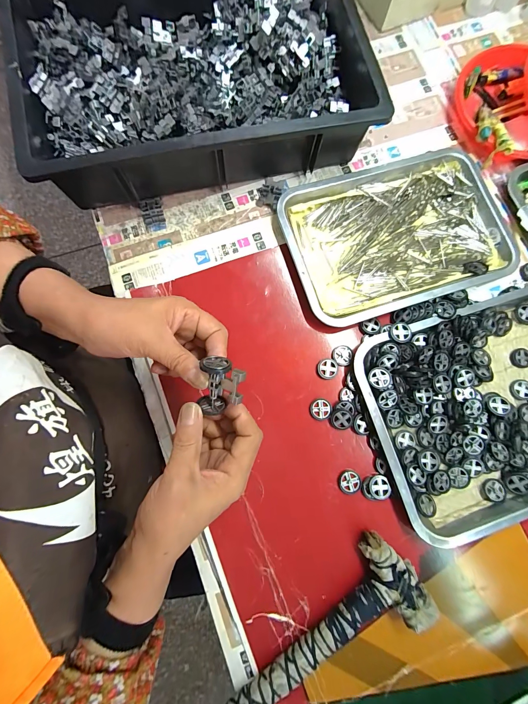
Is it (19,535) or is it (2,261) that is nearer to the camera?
(19,535)

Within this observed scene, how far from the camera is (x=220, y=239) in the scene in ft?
1.36

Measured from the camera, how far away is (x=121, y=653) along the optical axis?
0.22 meters

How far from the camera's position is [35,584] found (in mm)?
181

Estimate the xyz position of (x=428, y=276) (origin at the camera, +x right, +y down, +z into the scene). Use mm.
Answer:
(236, -109, 416)

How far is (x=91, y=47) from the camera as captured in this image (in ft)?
1.36

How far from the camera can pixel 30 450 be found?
0.21 metres

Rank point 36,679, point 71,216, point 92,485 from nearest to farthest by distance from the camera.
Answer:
point 36,679
point 92,485
point 71,216

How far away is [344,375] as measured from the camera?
385 mm

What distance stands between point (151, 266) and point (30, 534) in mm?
318

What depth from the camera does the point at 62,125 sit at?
1.216ft

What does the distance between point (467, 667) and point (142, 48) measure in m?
0.91

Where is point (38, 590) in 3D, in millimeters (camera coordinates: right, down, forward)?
(-141, 149, 181)

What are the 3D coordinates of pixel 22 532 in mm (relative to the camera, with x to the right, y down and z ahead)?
(-154, 115, 186)

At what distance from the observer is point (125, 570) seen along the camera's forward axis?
227mm

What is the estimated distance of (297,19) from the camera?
1.320ft

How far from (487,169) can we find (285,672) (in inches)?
28.38

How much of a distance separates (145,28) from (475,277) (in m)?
0.61

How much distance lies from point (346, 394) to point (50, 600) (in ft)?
1.08

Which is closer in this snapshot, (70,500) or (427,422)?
(70,500)

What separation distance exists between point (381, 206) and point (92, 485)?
0.49m

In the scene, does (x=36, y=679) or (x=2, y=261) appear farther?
(x=2, y=261)

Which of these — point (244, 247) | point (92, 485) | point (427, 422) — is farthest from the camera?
point (244, 247)
